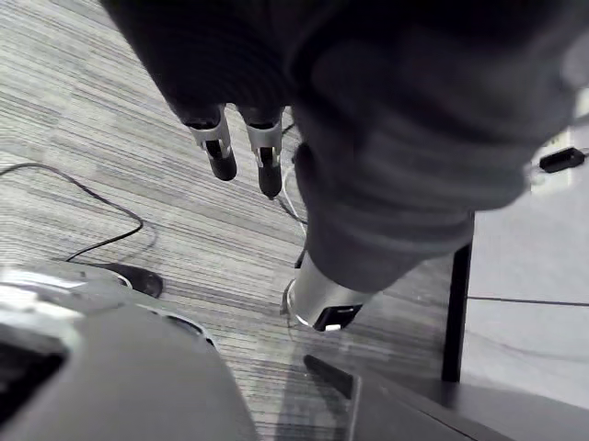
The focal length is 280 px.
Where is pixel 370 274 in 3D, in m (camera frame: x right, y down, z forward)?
(0.019, 0.012, 0.077)

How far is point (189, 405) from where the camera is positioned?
14.2cm

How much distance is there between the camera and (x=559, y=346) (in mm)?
588

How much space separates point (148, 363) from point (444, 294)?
3.103 feet

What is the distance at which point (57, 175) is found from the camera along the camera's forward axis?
0.524 m

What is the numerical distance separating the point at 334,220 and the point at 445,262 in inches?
38.86

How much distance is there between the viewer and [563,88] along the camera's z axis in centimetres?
3.8

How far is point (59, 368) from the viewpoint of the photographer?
120mm

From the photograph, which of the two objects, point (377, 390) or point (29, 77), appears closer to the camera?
point (377, 390)

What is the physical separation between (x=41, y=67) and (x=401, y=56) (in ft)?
2.506

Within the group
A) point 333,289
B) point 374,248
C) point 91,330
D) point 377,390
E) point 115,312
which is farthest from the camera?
point 377,390

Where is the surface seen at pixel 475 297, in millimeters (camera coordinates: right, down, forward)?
(482, 186, 779)

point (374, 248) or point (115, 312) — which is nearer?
point (374, 248)

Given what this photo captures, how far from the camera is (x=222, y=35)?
0.158 ft

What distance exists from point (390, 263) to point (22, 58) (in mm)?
779

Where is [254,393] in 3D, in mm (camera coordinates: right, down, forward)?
(-108, 371, 634)

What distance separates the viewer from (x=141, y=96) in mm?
600

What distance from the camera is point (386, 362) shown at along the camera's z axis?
30.83 inches

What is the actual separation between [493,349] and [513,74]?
86.5 cm

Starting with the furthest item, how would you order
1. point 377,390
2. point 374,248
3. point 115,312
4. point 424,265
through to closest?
1. point 424,265
2. point 377,390
3. point 115,312
4. point 374,248

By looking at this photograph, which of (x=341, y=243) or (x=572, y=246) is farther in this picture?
(x=572, y=246)

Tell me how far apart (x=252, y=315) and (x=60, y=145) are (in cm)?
51.4

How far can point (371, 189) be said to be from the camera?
5.3cm
